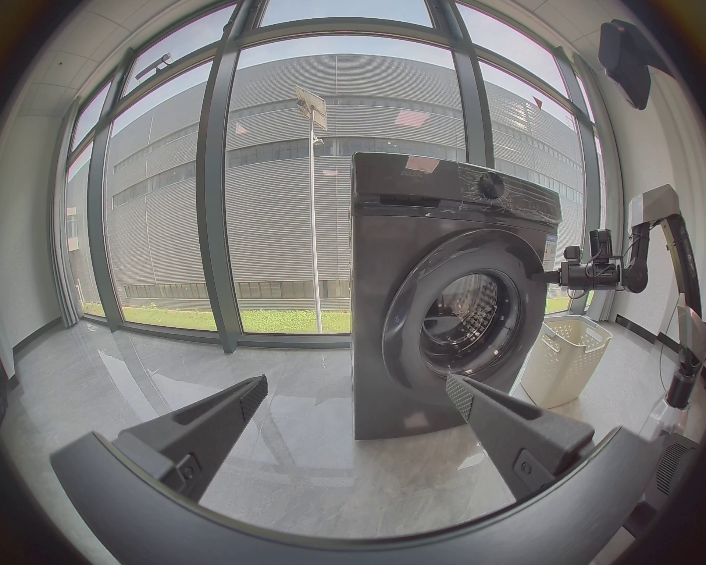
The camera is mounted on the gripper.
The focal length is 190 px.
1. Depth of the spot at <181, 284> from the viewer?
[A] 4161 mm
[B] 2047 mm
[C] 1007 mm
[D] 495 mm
[C]
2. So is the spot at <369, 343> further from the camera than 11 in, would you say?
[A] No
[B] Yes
[B]
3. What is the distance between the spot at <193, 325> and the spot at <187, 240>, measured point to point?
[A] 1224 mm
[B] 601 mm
[B]
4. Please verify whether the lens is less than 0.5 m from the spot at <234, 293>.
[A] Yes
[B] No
[B]
